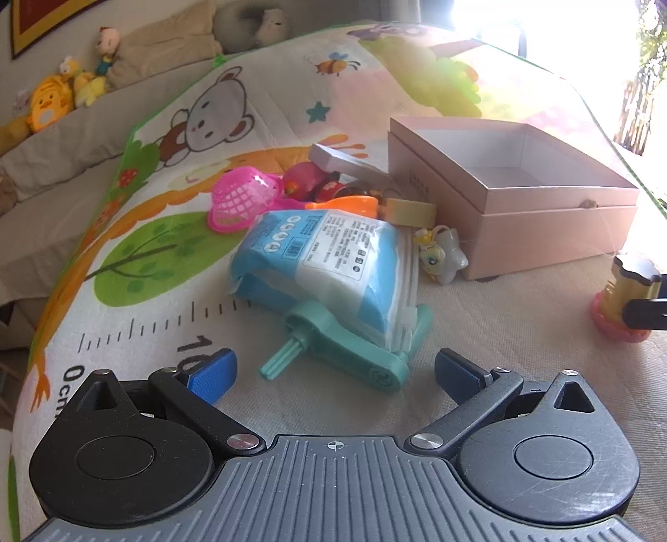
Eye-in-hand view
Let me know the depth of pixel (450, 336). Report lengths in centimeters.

~16.6 cm

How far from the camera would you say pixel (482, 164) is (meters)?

~0.344 m

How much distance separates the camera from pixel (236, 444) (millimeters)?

~60 mm

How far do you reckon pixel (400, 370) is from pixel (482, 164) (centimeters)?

~31.8 cm

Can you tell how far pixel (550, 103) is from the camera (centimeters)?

~39.9 cm

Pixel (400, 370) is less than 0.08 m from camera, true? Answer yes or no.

no

